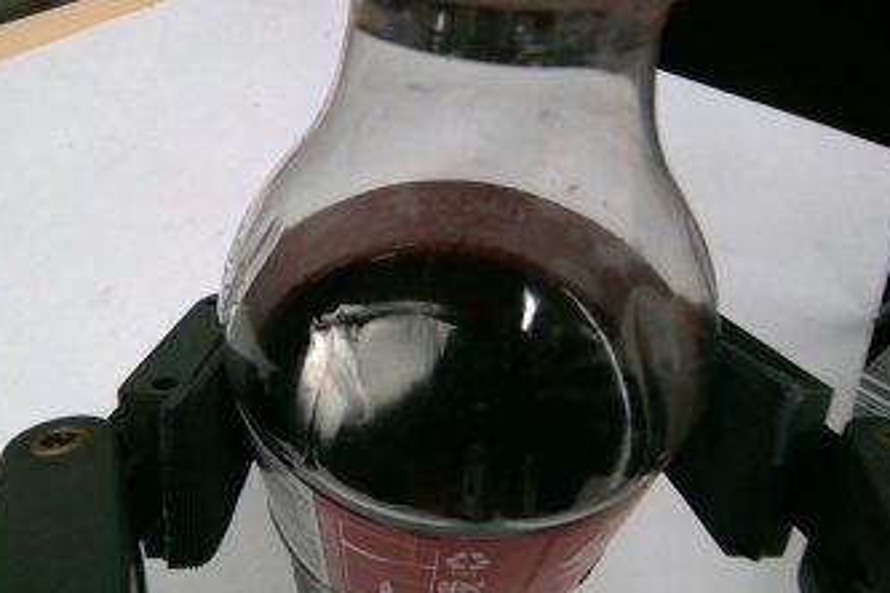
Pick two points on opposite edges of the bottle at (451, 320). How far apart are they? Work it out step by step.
Real span ≈ 6.6 cm
Edge pixels: (225, 320), (714, 320)
Span in pixels = 714 - 225 = 489 px
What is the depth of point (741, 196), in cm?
32.8
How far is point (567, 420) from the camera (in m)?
0.066
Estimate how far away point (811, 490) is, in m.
0.075
